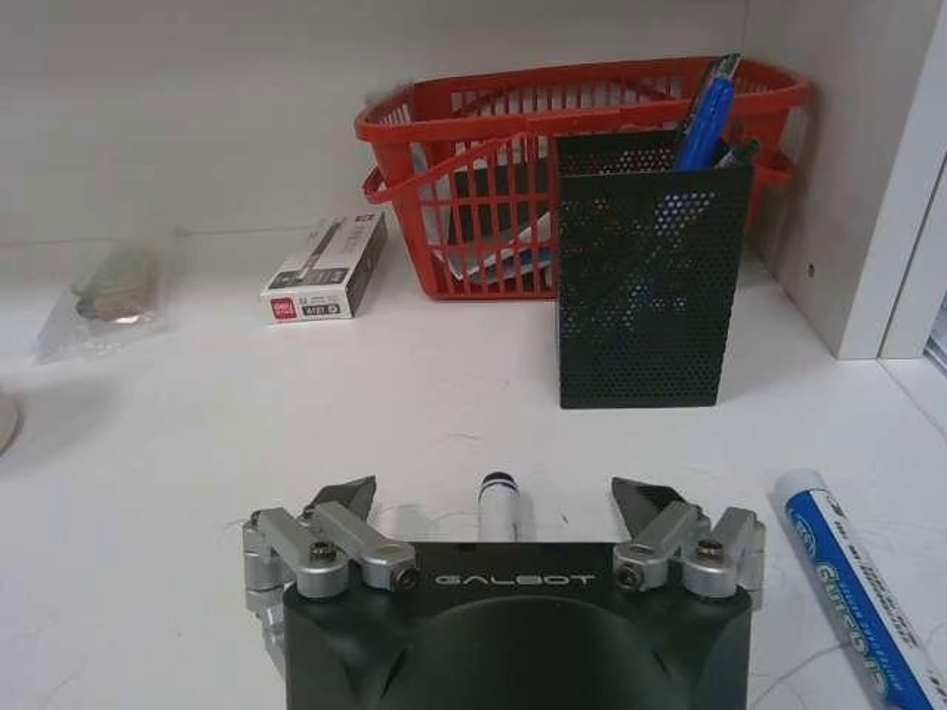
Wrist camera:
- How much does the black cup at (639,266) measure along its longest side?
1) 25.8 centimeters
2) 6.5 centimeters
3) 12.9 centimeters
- 3
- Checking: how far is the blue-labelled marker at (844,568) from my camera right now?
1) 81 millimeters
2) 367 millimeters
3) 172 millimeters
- 3
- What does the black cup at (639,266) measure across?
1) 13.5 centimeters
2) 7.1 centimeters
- 2
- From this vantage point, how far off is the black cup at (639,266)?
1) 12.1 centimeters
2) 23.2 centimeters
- 2
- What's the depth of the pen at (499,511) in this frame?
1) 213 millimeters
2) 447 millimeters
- 1
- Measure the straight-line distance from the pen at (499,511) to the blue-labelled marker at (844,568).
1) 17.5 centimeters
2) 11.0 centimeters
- 2
